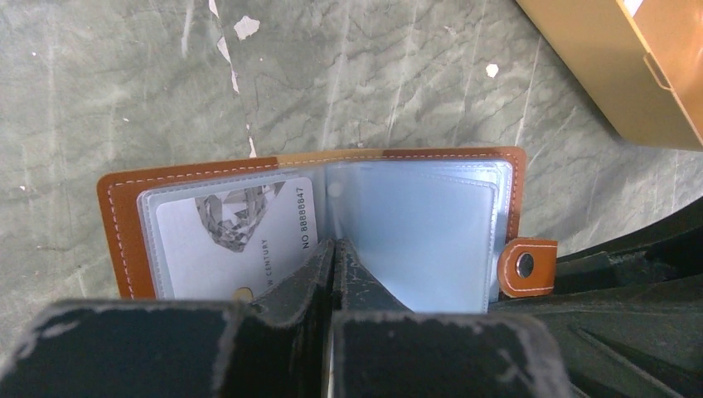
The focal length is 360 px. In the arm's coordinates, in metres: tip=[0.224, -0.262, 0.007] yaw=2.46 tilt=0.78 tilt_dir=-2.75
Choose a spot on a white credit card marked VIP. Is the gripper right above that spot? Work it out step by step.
White credit card marked VIP: at (238, 234)
Spot straight below the gripper: (331, 239)
Offset right in the picture ≈ -0.041 m
Offset up in the picture ≈ 0.013 m
Picture right, in the arm's axes = (cos(yaw), sin(yaw)) = (cos(2.46), sin(2.46)) = (-0.777, 0.630)
Picture up, in the arm's axes = (-sin(yaw), cos(yaw)) = (-0.630, -0.777)
Move = offset right · picture right + offset up · picture up = -0.041 · (-0.777, 0.630) + 0.013 · (-0.630, -0.777) = (0.024, -0.036) m
New position = tip + move = (0.224, -0.262) + (0.024, -0.036) = (0.248, -0.298) m
Length of the move = √(0.024² + (-0.036)²) = 0.043 m
Lined up (within 0.02 m)? 0.043 ≥ 0.02, so no
